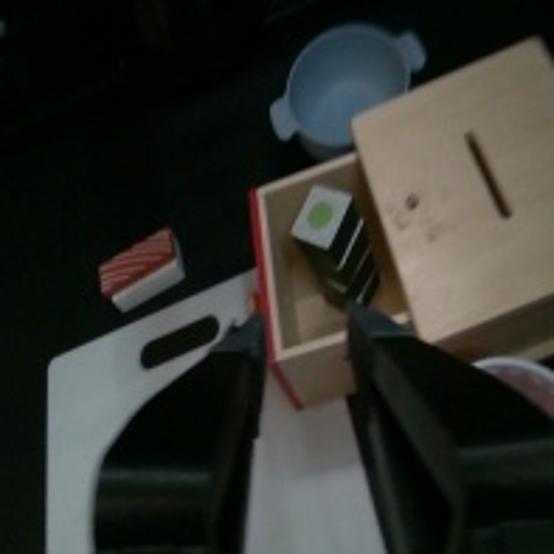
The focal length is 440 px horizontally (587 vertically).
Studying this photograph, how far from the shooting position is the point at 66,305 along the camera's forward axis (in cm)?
46.3

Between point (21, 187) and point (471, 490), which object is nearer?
point (471, 490)

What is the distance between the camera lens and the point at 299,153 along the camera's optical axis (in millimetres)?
447

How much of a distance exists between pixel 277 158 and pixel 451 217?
225 mm

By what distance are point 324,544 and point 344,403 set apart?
0.267 ft

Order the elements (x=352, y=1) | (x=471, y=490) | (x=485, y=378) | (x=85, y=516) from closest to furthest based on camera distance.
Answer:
(x=471, y=490) → (x=485, y=378) → (x=85, y=516) → (x=352, y=1)

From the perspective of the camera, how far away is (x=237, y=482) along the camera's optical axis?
0.107 m

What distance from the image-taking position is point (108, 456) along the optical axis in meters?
0.074

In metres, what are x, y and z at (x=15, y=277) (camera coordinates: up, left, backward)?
(0.000, 0.291, -0.493)

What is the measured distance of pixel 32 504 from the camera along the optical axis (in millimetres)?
403

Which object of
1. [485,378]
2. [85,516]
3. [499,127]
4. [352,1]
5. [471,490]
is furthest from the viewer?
[352,1]

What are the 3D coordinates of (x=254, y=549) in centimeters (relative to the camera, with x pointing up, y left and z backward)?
(-16.0, 1.8, -34.2)

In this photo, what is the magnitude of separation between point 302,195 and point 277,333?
0.086 meters

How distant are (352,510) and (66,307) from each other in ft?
1.067

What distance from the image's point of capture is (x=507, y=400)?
0.082 m

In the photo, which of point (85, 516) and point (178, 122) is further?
point (178, 122)

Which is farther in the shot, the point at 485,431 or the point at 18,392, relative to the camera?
the point at 18,392

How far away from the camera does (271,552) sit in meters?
0.338

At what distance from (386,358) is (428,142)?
8.07 inches

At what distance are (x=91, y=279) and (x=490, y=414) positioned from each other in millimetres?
451

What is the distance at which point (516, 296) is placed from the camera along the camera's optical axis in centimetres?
23.9

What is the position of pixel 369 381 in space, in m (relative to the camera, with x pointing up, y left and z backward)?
(-0.022, -0.027, -0.126)

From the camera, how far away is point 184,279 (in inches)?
17.16
